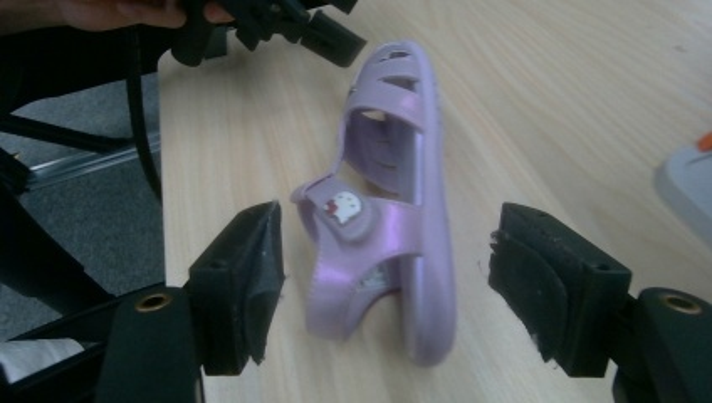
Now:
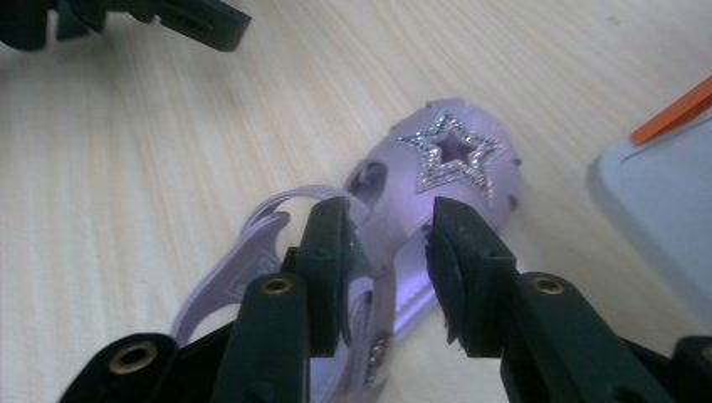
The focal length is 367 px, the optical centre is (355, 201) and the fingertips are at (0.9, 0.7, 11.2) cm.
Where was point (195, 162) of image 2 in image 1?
[311, 150]
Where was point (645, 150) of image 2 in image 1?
[711, 155]
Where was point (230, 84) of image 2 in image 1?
[338, 93]
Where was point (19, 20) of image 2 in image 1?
[193, 43]
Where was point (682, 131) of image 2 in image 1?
out of view
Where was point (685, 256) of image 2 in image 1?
out of view
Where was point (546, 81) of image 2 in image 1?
[614, 98]
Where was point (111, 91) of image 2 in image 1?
[244, 95]
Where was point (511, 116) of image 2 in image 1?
[580, 126]
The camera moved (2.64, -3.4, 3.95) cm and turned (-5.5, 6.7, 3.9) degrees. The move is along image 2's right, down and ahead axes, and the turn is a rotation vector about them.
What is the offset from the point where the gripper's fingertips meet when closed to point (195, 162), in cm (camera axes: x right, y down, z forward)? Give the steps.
Match in image 1: (311, 150)
Lens distortion: small
With the camera's turn undone = (311, 150) rotated by (5.5, -6.7, -3.9) degrees = (261, 117)
Shift in x = 261 - 195 = 66 px
Pixels from centre = 261 - 355 = -94 px
Depth = (focal length × move right - pixels from centre × move ahead) / shift = (367 × 2.64 - (-94) × 3.95) / 66 = (968.88 - (-371.3)) / 66 = 1340.18 / 66 = 20.3 cm
Right of the camera = (x - centre x) × depth / focal length = (195 - 355) × 20.3 / 367 = -8.9 cm
Down from the camera = (y - centre y) × depth / focal length = (162 - 201) × 20.3 / 367 = -2.2 cm
From the fingertips = (right, down, depth) - fingertips = (-8.9, -2.2, 20.3) - (0.9, 0.7, 11.2) = (-9.8, -2.9, 9.1) cm
Between the fingers? no
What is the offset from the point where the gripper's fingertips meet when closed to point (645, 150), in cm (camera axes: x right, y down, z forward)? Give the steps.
Match in image 1: (711, 155)
Lens distortion: small
With the camera's turn undone = (711, 155) rotated by (5.5, -6.7, -3.9) degrees = (637, 104)
Shift in y = 104 - 150 = -46 px
Pixels from centre = 104 - 201 = -97 px
Depth = (focal length × move down - pixels from centre × move ahead) / shift = (367 × (-3.4) - (-97) × 3.95) / (-46) = (-1247.8 - (-383.15)) / (-46) = -864.65 / (-46) = 18.8 cm
Right of the camera ≈ 15.1 cm
Down from the camera ≈ -2.7 cm
From the fingertips = (right, down, depth) - fingertips = (15.1, -2.7, 18.8) - (0.9, 0.7, 11.2) = (14.2, -3.4, 7.6) cm
Between the fingers? no
